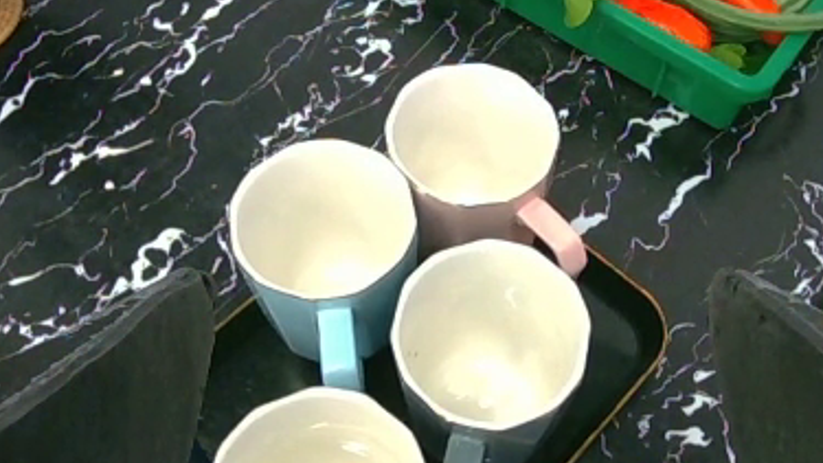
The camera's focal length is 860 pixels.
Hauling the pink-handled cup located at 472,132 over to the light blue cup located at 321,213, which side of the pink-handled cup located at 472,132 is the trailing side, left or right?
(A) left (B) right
B
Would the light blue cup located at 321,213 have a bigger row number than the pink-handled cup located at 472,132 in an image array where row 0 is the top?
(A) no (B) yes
B
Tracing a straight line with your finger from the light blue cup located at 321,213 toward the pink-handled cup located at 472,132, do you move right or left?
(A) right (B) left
A
